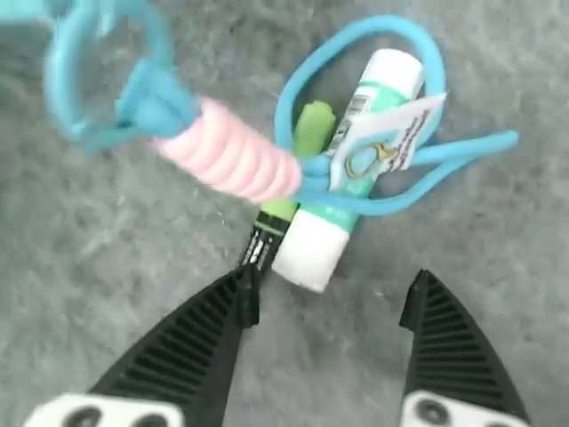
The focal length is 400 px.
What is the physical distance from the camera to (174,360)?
0.296 feet

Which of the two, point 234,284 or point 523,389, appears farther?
point 523,389

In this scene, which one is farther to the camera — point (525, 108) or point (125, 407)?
point (525, 108)

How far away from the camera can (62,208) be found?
146 mm

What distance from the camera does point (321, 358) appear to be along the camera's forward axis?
5.84 inches

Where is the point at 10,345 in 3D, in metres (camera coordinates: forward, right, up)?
(0.145, -0.103, -0.048)

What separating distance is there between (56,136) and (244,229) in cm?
7.6

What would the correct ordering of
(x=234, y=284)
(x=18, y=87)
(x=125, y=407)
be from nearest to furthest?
(x=125, y=407) < (x=234, y=284) < (x=18, y=87)

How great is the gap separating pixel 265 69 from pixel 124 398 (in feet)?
0.38

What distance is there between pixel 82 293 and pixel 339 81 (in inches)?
4.79

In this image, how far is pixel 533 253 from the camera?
0.15m

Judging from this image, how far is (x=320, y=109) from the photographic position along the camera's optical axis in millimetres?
142

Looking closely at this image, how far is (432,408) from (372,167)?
2.98 inches

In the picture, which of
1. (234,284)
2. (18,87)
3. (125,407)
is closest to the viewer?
(125,407)

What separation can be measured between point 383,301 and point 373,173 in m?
0.05

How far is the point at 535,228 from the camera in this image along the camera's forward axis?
15.2 cm

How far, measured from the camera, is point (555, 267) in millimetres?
152

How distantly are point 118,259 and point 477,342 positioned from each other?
0.12 metres

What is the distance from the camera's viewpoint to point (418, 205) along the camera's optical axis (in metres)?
0.15

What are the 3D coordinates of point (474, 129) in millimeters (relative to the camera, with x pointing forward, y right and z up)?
(151, 68, 32)

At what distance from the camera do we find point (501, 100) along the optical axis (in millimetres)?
152

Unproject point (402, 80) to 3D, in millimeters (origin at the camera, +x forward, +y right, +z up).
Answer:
(138, 38, 46)
